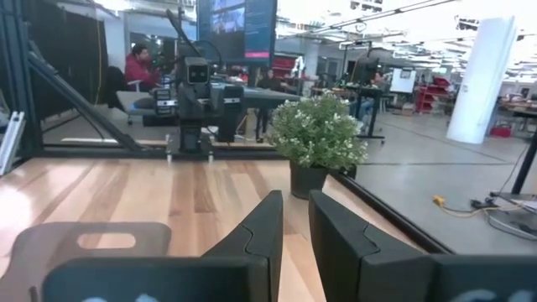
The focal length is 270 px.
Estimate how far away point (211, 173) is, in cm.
66.0
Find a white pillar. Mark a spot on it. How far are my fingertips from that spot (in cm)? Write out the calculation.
Where the fingertips would meet: pixel (295, 198), depth ≈ 10.9 cm
White pillar: pixel (497, 33), depth ≈ 445.6 cm
Forward = object depth - fingertip depth = 445.6 - 10.9 = 434.7 cm
Right of the fingertips ≈ 375.1 cm
Down from the fingertips ≈ -197.8 cm
Straight-line distance = √(forward² + right² + down²) = √(434.7² + 375.1² + (-197.8)²) = 607.3 cm
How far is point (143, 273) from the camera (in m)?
0.036
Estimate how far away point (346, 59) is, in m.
5.281
